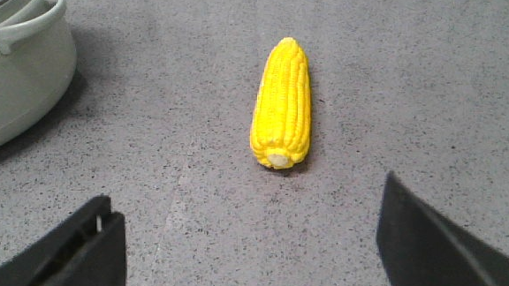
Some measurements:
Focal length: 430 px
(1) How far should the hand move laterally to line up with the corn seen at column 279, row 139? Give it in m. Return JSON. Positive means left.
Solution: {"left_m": -0.027}
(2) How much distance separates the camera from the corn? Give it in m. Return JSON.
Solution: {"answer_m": 0.352}
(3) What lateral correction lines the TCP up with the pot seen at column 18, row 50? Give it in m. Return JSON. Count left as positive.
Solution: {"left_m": 0.194}
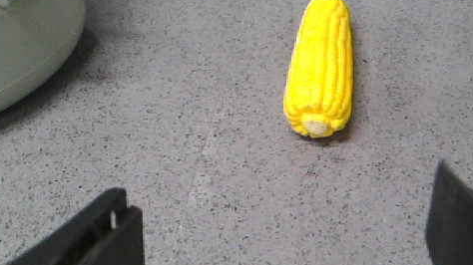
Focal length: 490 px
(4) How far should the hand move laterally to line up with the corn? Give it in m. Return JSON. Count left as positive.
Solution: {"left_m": -0.029}
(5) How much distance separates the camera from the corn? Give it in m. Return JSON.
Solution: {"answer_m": 0.352}
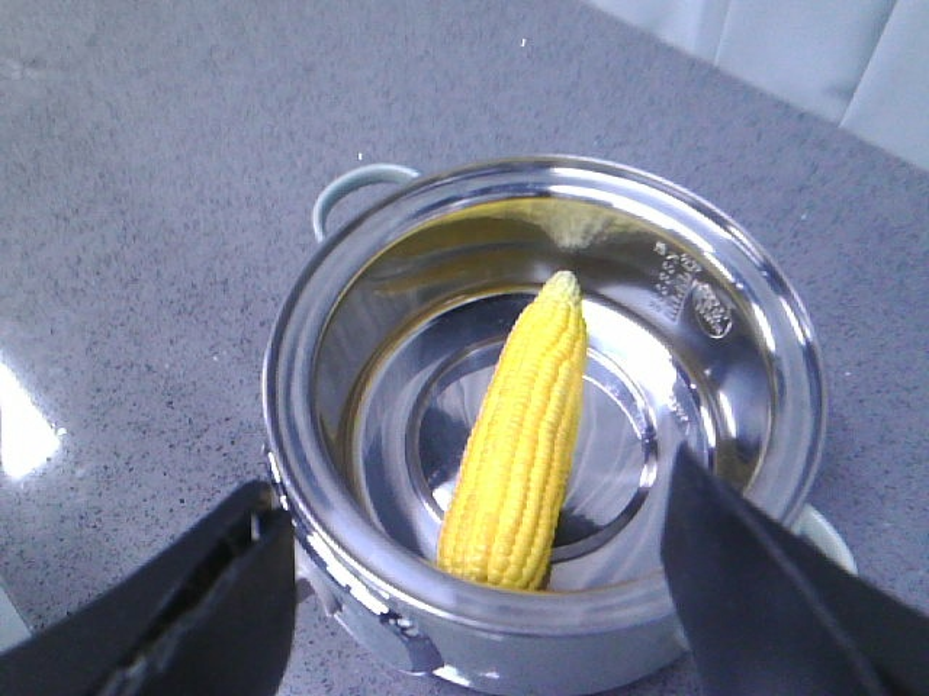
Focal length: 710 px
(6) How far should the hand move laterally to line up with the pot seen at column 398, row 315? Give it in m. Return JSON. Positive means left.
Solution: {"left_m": 0.039}
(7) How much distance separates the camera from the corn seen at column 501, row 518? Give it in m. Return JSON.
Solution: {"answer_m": 0.302}
